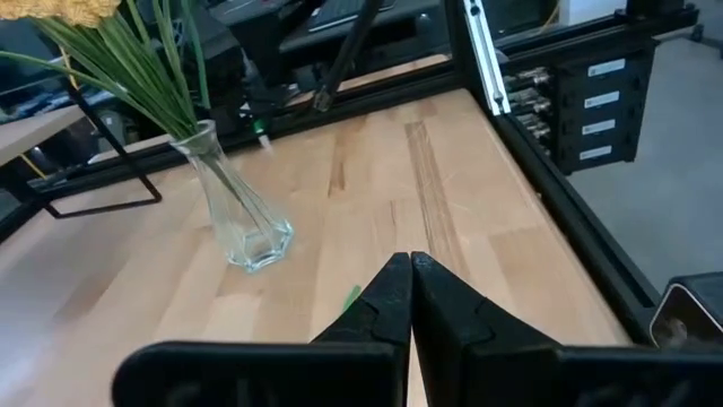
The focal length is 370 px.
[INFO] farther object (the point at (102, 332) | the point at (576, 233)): the point at (102, 332)
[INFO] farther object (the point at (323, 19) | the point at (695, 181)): the point at (695, 181)
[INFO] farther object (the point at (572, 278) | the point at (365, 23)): the point at (365, 23)
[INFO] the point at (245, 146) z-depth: 56.6 cm
